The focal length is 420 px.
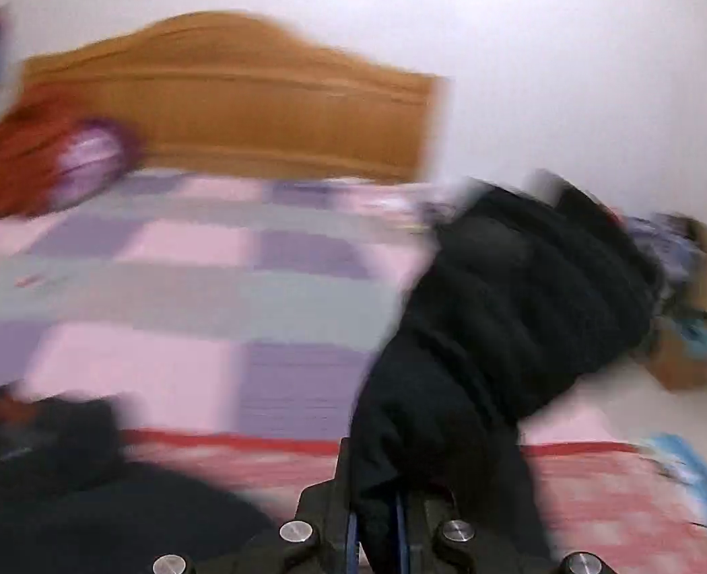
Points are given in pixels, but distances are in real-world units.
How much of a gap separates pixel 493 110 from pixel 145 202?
64.21 inches

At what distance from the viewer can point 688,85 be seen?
6.235 ft

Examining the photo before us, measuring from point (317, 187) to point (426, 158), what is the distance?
1.814ft

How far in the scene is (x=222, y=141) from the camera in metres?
1.707

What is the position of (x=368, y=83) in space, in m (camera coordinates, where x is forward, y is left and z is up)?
(1.731, -0.054, 0.933)

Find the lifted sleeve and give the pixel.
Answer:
(512, 319)

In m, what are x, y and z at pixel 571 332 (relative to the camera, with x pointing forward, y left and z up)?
(0.095, -0.056, -0.010)

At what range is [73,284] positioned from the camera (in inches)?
28.55

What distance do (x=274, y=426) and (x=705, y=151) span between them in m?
3.362

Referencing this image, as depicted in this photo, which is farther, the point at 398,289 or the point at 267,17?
the point at 267,17

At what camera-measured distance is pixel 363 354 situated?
70.4 centimetres

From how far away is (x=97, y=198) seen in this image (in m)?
1.286

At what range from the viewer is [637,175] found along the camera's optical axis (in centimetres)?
214.3

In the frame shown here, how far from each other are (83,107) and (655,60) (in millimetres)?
3173

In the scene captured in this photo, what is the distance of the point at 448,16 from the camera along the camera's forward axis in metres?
1.683

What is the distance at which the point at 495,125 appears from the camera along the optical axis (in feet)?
6.244

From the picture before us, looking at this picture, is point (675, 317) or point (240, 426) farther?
point (675, 317)

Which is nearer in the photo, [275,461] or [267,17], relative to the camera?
[275,461]
